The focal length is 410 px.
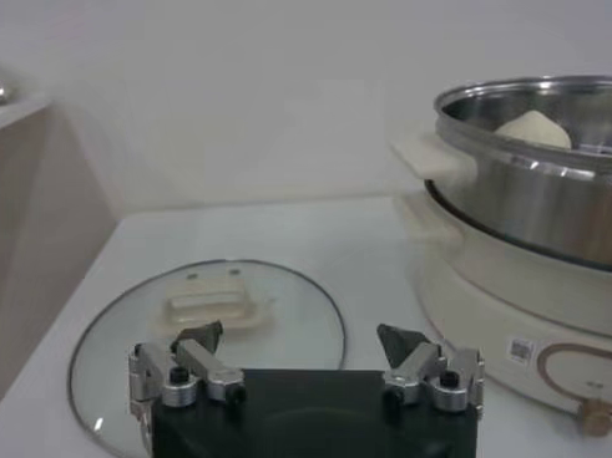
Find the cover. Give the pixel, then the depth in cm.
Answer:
(273, 317), 45.4 cm

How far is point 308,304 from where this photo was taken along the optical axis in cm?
47.2

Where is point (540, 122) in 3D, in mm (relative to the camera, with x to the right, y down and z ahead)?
(231, -105, 415)

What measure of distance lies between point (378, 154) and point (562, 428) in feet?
1.523

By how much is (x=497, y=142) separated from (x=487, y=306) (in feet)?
0.454

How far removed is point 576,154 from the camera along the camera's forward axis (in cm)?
24.9

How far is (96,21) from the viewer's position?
1.848 ft

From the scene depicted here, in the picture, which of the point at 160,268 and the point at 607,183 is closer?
the point at 607,183

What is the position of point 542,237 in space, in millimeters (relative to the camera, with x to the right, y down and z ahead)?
(159, 5, 281)

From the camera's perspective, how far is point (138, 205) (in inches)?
27.63

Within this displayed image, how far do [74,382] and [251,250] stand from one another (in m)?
0.273

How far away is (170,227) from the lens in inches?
25.37

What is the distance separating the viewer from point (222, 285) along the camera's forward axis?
0.417 metres

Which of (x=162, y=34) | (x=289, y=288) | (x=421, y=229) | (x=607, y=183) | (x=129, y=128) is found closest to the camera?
(x=607, y=183)

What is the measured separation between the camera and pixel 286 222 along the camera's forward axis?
2.118 feet

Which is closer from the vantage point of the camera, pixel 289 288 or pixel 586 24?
pixel 289 288

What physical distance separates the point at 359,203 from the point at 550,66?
14.03 inches

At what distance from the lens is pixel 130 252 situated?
1.917ft
